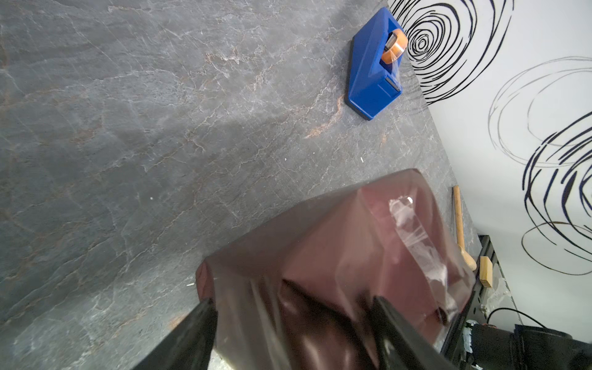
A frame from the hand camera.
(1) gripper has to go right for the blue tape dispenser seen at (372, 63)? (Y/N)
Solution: Y
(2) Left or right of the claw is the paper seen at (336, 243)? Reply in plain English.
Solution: To reach the paper seen at (336, 243), the hand has to go right.
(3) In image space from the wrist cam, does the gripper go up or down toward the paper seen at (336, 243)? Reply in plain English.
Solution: In this camera frame, the fingers aim at the paper seen at (336, 243) once they move up.
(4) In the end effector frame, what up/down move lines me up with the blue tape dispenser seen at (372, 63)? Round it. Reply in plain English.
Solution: The vertical component of the blue tape dispenser seen at (372, 63)'s offset from the gripper axis, in the wrist image, is 0.10 m up.
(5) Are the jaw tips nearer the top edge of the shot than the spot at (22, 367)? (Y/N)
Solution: Y.
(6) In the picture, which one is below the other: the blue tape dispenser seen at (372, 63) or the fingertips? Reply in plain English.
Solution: The fingertips appear below the blue tape dispenser seen at (372, 63) in the picture.
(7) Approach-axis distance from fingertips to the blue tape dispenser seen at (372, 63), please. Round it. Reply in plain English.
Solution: The approach depth from the fingertips to the blue tape dispenser seen at (372, 63) is about 0.29 m.
